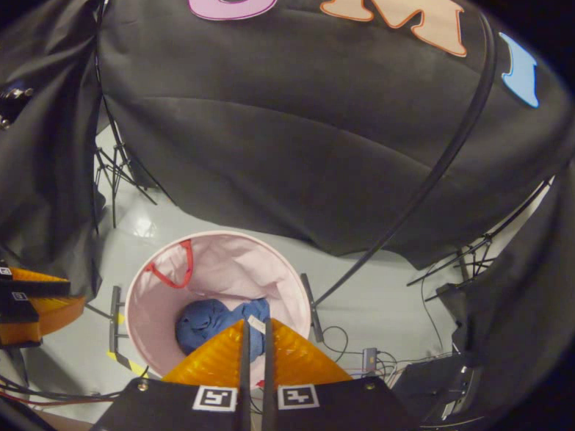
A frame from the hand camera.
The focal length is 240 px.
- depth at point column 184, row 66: 44.9 centimetres
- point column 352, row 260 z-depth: 108.9 centimetres
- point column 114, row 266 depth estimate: 79.3 centimetres
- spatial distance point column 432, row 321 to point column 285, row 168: 132.5 centimetres
